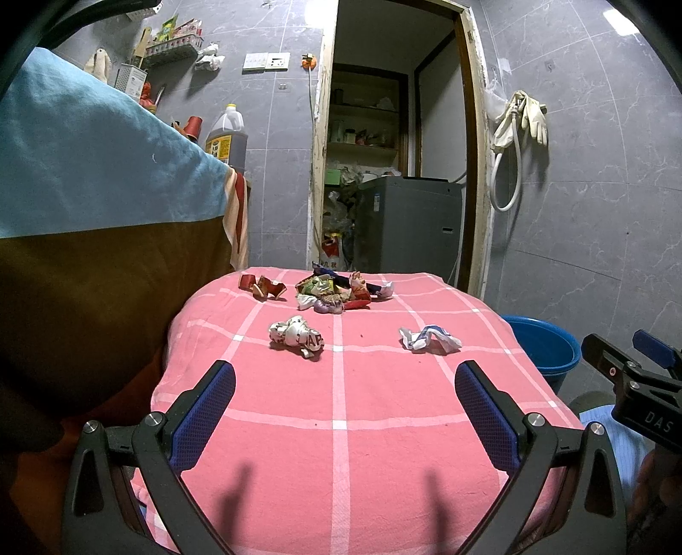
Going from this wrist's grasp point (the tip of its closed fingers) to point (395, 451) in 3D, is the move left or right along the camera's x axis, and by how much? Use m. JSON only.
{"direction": "right", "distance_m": 0.034}

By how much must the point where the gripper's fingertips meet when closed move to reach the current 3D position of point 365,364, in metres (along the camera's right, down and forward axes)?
(0.022, 0.037, 0.109)

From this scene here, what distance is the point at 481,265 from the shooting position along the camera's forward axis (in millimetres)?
1027

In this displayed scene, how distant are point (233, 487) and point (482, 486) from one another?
5.80 inches

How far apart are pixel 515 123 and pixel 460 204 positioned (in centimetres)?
65.7

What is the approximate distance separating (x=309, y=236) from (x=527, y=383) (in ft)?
2.61

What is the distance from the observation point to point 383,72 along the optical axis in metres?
1.77

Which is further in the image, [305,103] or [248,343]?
[305,103]

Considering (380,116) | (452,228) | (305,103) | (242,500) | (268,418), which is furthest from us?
(380,116)

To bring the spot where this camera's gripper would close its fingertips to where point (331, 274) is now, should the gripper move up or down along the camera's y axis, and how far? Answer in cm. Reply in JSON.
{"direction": "up", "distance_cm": 5.6}

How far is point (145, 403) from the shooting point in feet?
0.72

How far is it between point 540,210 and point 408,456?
3.438ft

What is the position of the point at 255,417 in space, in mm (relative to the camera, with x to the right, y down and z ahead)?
(-62, 92, 163)

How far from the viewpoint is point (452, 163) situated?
144.2 centimetres

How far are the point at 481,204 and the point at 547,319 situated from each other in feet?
1.83

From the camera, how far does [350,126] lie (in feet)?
6.37

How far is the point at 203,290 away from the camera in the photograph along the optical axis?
1.221 feet

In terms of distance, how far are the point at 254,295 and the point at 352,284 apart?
14.3 cm

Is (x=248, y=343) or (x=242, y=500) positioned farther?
(x=248, y=343)

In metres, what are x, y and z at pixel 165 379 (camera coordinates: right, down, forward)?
(-0.164, 0.084, 0.190)

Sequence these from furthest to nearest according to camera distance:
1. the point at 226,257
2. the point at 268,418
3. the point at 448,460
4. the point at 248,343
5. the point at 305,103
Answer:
the point at 305,103 > the point at 226,257 > the point at 248,343 > the point at 268,418 > the point at 448,460

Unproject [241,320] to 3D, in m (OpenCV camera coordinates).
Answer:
(-0.119, 0.038, 0.290)

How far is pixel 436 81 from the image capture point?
4.644 ft

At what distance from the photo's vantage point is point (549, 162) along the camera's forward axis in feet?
2.21

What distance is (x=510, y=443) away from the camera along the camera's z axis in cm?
5.7

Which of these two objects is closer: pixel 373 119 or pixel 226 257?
pixel 226 257

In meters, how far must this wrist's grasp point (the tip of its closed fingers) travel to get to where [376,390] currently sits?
0.09
